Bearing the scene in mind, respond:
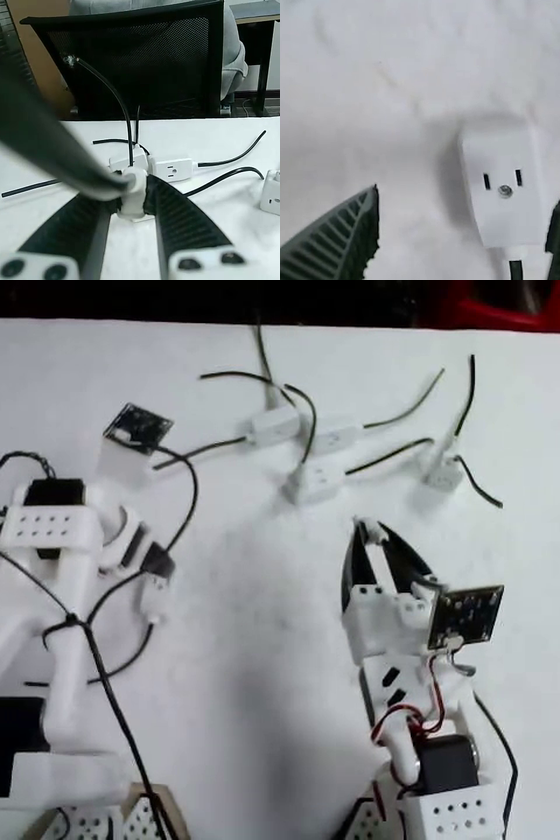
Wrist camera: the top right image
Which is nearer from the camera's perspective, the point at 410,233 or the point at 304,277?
the point at 304,277

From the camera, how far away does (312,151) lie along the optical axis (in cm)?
16.0

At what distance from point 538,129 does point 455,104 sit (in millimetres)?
34

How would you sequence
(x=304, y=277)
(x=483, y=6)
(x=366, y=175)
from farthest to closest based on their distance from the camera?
(x=366, y=175), (x=483, y=6), (x=304, y=277)

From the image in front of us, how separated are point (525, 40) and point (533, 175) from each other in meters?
0.050

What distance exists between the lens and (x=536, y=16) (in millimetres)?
143

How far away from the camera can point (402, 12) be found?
143 mm

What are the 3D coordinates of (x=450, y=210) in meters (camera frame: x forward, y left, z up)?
(0.167, -0.013, -0.029)

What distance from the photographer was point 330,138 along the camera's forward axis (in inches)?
6.21

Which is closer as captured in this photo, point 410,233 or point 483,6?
point 483,6

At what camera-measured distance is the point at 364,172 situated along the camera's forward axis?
162 mm

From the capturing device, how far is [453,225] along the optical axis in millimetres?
169

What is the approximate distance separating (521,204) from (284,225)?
0.325ft

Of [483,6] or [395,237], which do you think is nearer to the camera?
[483,6]

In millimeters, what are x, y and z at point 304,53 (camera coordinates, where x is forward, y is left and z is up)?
(147, 44, 33)

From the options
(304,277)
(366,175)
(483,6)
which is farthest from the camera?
(366,175)

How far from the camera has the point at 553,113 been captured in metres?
0.154

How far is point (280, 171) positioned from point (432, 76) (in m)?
0.074

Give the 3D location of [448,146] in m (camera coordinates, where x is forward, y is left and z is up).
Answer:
(0.158, -0.011, -0.002)

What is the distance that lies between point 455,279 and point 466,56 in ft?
0.316

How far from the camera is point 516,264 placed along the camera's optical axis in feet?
0.561

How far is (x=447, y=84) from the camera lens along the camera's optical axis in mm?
151

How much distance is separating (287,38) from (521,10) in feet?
0.283
